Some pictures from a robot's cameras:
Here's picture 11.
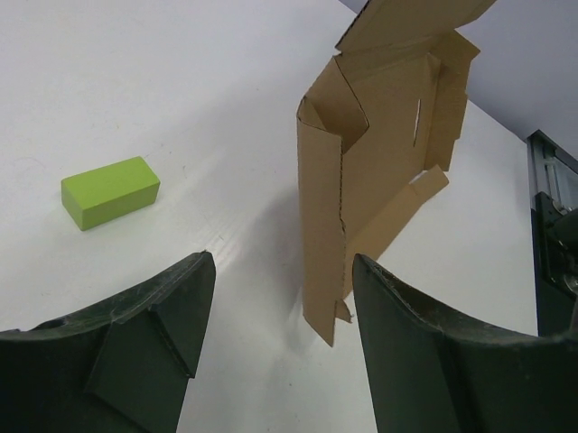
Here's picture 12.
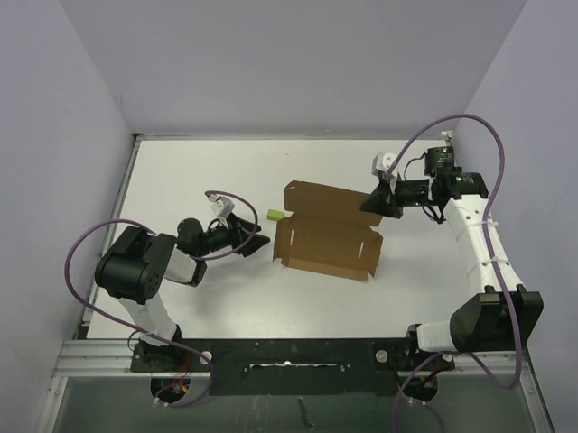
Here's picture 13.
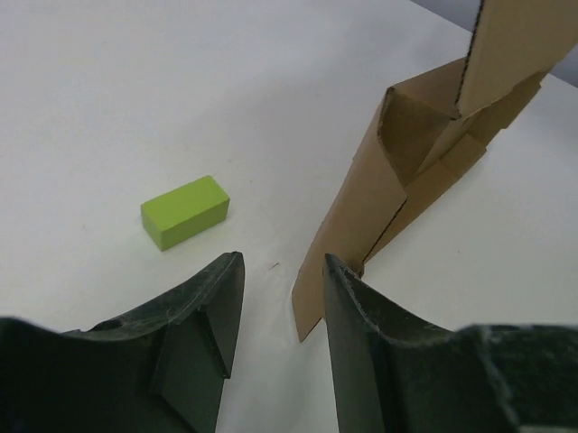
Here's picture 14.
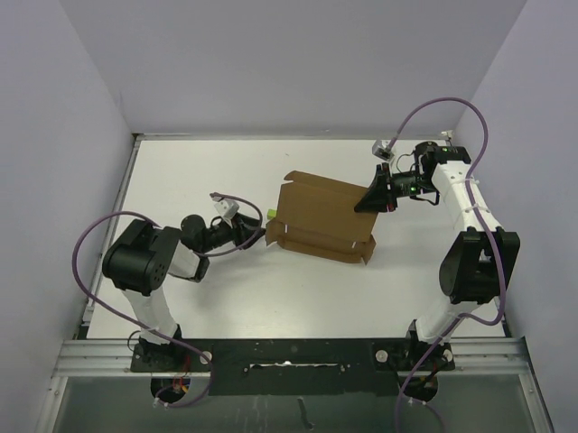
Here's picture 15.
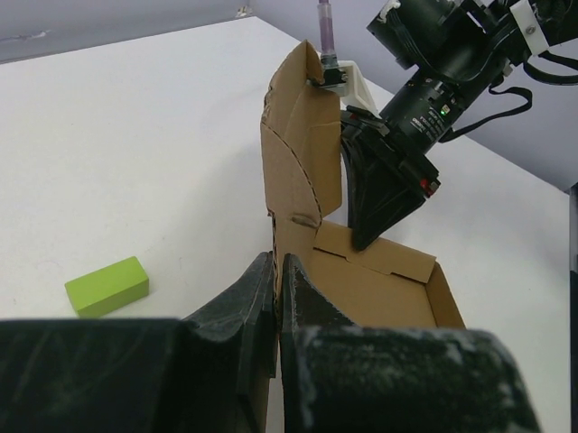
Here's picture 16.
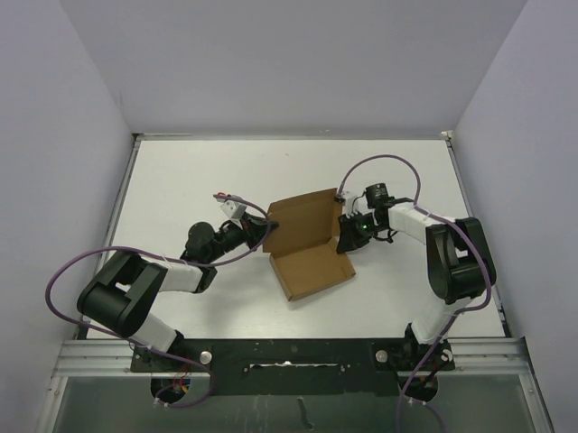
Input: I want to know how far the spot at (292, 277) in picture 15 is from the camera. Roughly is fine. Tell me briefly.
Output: Approximately 110 millimeters.
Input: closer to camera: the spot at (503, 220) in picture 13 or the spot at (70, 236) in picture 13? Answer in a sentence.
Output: The spot at (70, 236) in picture 13 is nearer the lens.
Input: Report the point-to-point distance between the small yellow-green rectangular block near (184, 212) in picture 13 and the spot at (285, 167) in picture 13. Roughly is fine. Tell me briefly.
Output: approx 105 millimeters
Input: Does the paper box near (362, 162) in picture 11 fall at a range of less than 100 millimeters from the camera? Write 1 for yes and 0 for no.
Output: 0
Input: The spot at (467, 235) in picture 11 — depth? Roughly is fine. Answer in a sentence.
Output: The spot at (467, 235) in picture 11 sits about 395 millimeters away.
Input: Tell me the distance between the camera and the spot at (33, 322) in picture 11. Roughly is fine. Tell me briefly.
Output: About 179 millimeters.
